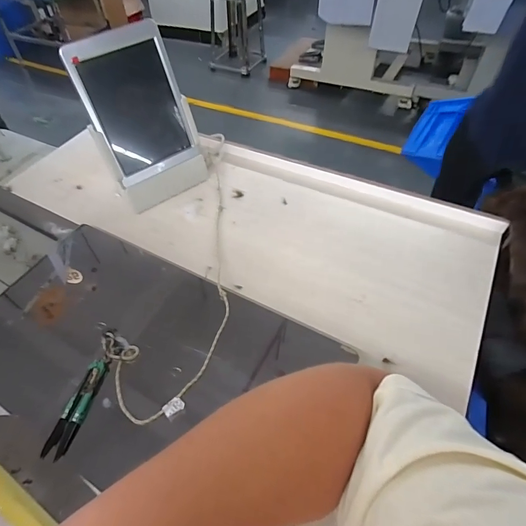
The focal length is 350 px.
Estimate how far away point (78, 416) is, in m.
0.379
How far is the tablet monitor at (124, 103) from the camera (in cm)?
55.7
